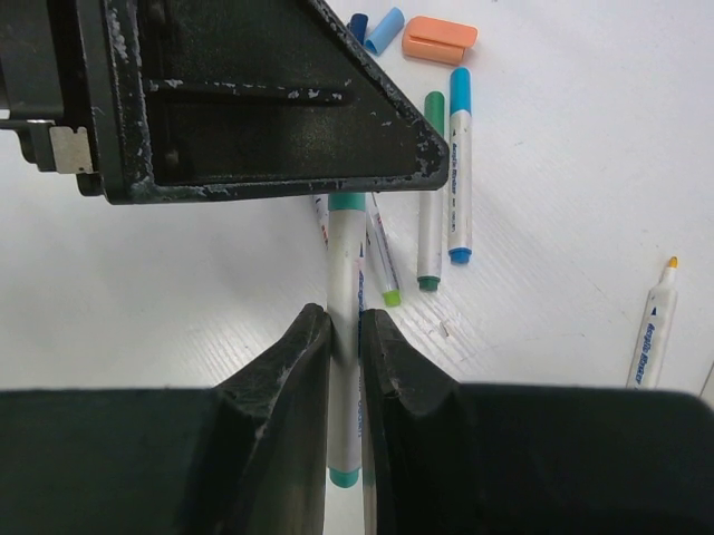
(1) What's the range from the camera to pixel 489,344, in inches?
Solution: Approximately 9.5 in.
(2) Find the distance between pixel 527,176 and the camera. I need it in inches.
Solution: 10.2 in.
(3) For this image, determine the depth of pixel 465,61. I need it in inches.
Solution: It's about 11.0 in away.
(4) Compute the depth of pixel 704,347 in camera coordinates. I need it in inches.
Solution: I'd estimate 9.1 in.
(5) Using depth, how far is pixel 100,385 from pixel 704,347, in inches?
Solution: Somewhere around 13.4 in.
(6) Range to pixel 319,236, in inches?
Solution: Looks like 10.5 in.
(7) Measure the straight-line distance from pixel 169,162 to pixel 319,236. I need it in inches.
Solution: About 6.6 in.
